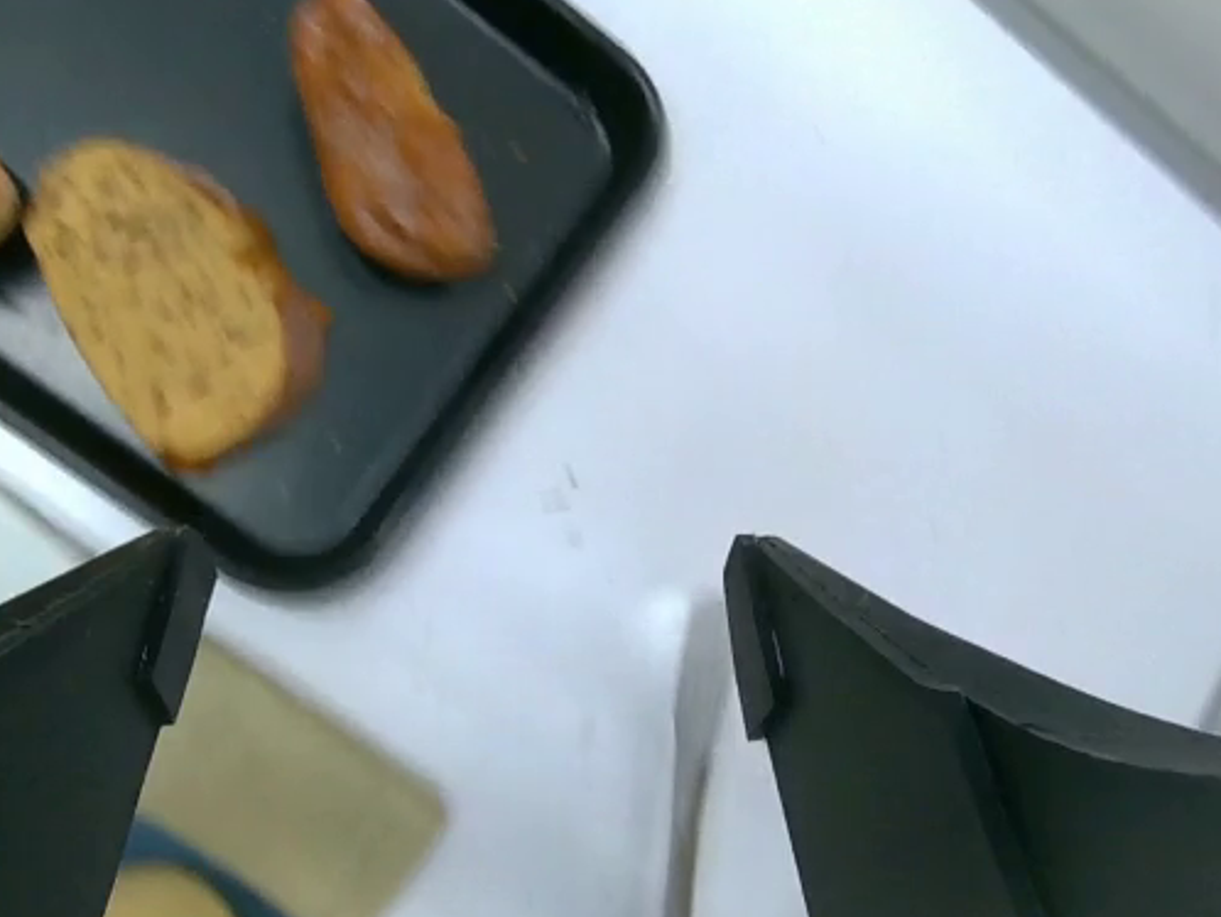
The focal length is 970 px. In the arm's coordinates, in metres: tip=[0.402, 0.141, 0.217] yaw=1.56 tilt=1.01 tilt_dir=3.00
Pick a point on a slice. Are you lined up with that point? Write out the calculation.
Slice: at (167, 297)
Spot straight below the gripper: (370, 553)
Offset right in the picture ≈ -0.069 m
Offset up in the picture ≈ 0.083 m
Picture right, in the arm's axes = (cos(yaw), sin(yaw)) = (cos(1.56), sin(1.56)) = (0.011, 1.000)
Picture up, in the arm's axes = (-sin(yaw), cos(yaw)) = (-1.000, 0.011)
Move = offset right · picture right + offset up · picture up = -0.069 · (0.011, 1.000) + 0.083 · (-1.000, 0.011) = (-0.084, -0.068) m
Target = tip + move = (0.402, 0.141) + (-0.084, -0.068) = (0.318, 0.073) m
Distance to move = √((-0.084)² + (-0.068)²) = 0.108 m
Lined up (within 0.02 m)? 0.108 ≥ 0.02, so no
